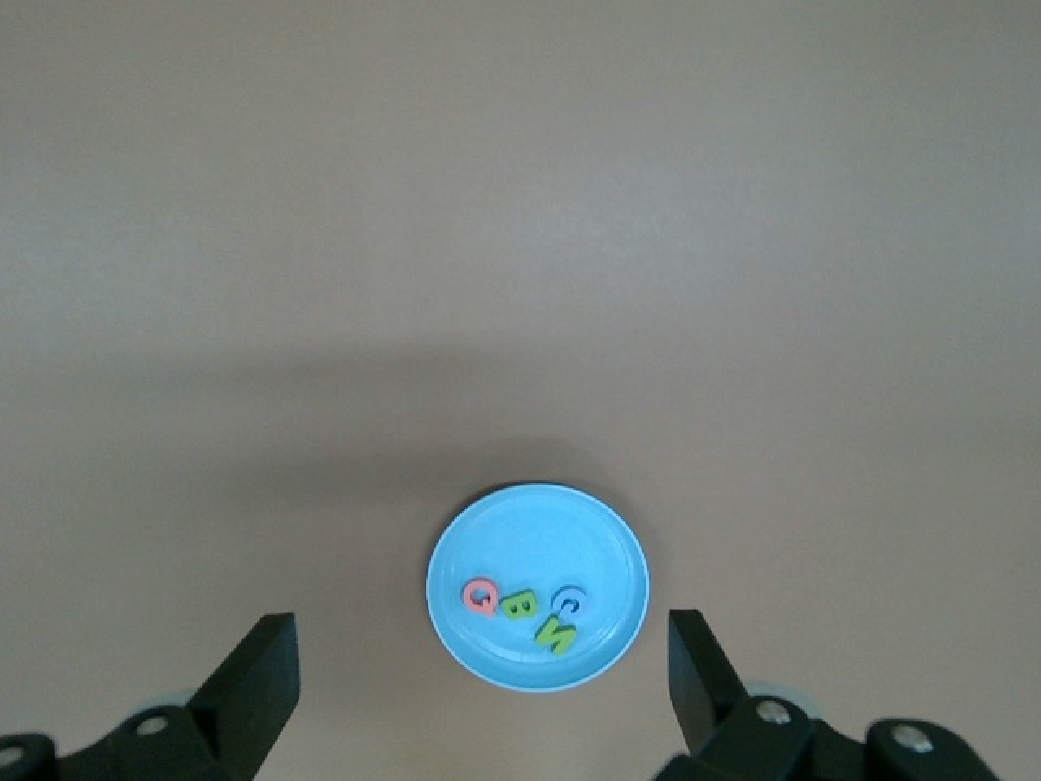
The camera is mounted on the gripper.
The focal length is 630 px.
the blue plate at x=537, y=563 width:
199 mm
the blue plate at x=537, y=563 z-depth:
577 mm
